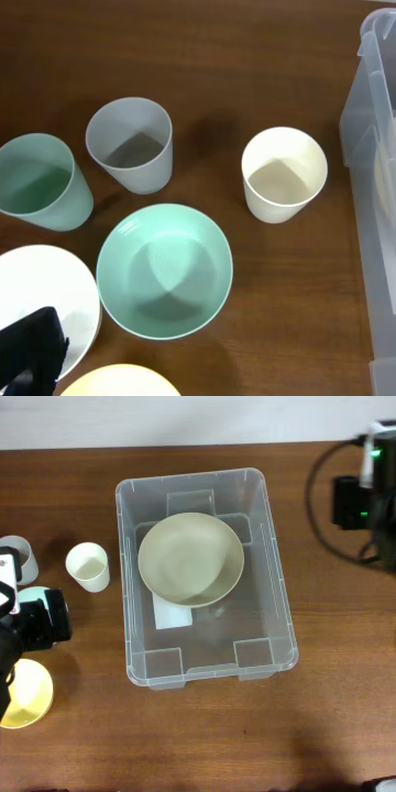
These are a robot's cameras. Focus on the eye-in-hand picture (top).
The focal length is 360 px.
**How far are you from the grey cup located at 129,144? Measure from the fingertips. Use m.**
0.327

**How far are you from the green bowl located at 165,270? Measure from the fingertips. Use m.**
0.277

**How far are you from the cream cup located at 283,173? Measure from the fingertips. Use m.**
0.301

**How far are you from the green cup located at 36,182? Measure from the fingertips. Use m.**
0.339

